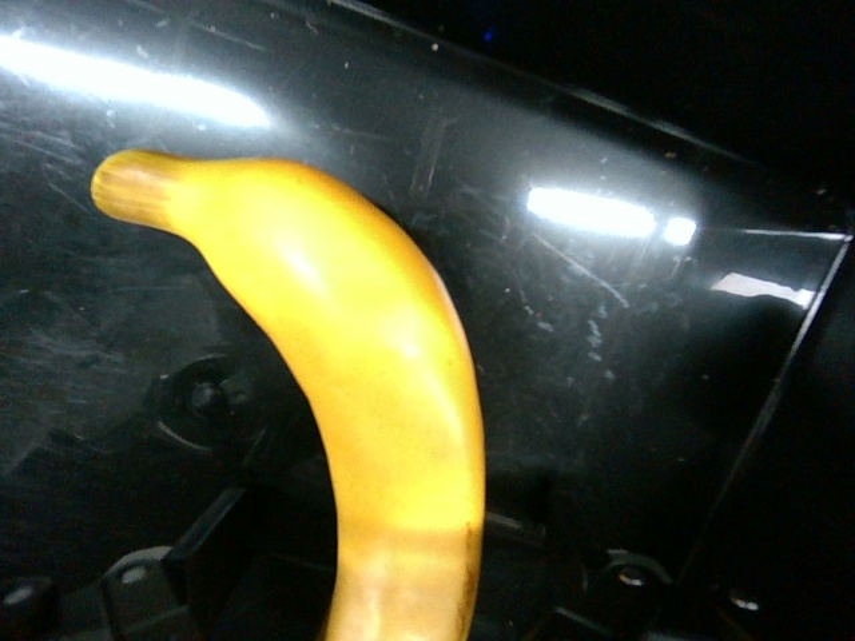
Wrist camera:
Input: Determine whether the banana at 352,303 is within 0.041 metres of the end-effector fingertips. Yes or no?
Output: No.
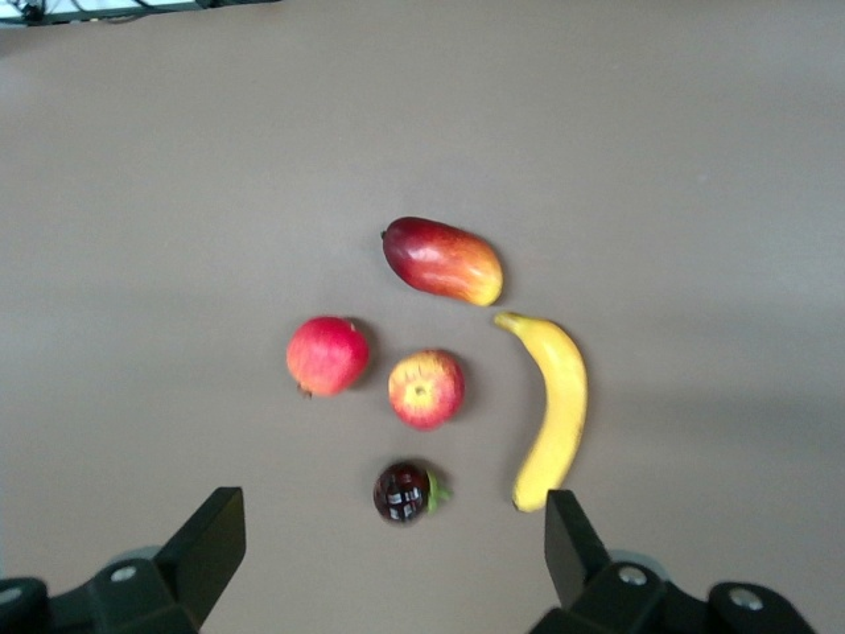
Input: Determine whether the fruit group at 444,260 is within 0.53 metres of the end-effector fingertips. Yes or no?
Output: Yes.
